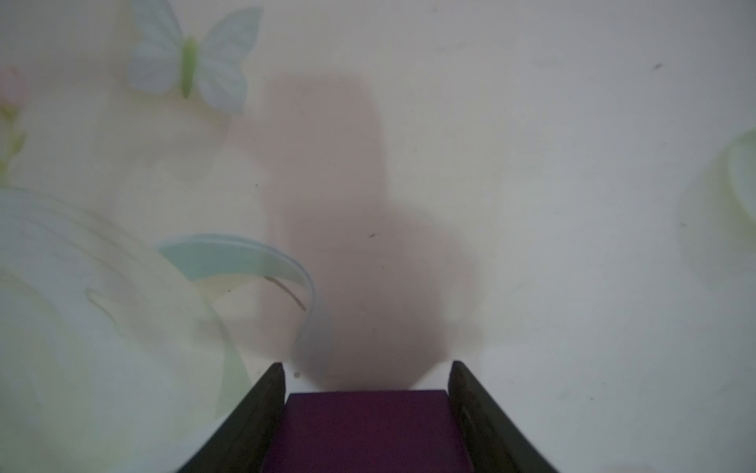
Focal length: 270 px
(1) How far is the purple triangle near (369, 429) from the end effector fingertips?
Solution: 0.014 m
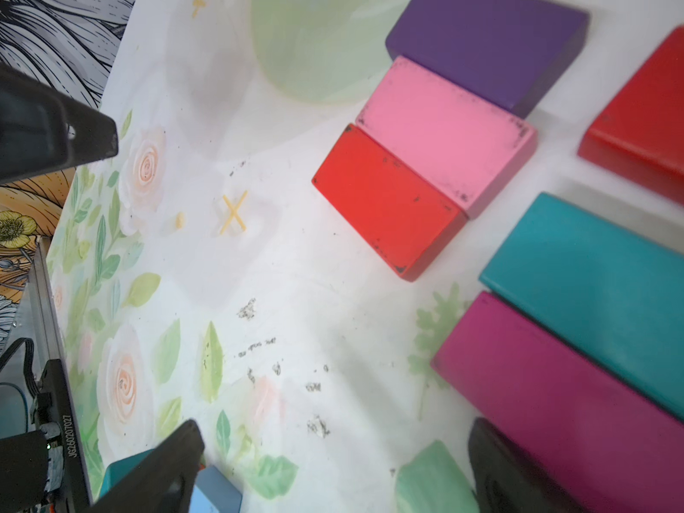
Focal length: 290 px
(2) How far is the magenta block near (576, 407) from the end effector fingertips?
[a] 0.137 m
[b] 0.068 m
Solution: [b]
